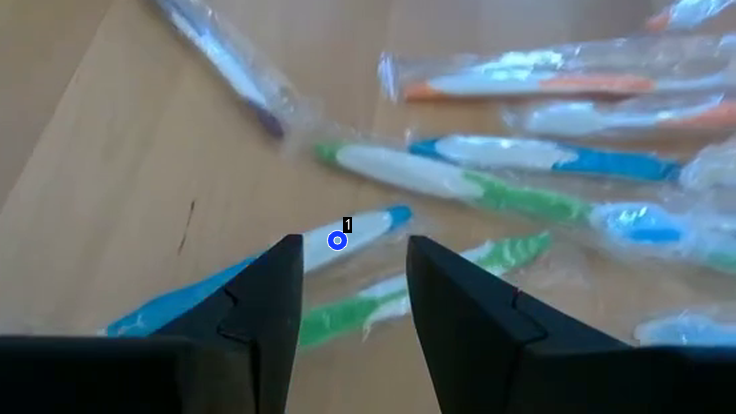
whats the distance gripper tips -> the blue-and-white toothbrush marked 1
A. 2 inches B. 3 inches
A
